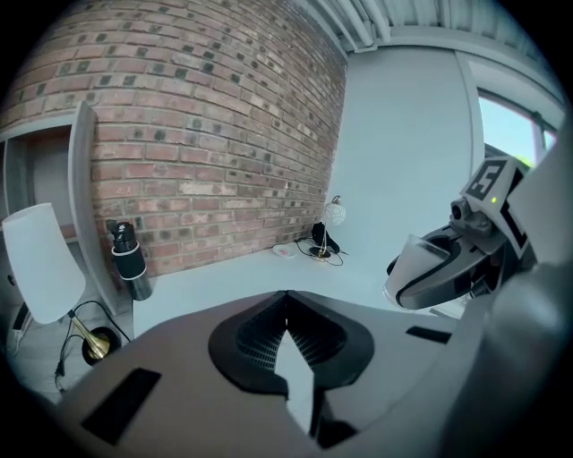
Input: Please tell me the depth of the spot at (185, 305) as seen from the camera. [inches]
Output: About 13.5 in
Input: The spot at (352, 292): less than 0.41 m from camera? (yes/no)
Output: No
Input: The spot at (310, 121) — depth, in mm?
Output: About 710 mm
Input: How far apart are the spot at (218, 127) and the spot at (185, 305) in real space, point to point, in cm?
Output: About 63.5 cm
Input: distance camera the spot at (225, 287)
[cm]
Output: About 47.0 cm
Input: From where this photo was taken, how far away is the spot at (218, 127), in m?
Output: About 0.402 m
